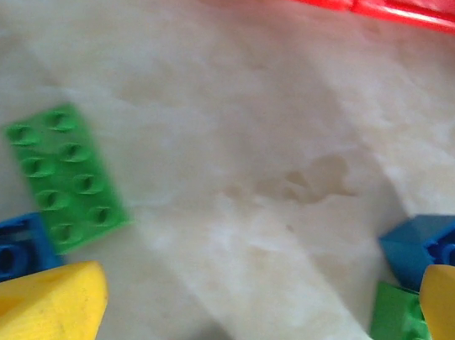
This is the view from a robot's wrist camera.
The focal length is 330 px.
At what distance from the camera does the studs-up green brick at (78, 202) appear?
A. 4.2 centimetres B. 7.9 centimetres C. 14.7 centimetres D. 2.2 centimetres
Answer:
C
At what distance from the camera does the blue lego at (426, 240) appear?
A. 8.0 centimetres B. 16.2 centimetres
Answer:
B
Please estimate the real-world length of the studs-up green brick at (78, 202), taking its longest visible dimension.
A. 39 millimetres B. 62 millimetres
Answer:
B
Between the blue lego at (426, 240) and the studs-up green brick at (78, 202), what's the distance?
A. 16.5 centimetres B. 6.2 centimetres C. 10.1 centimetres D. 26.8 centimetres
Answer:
A
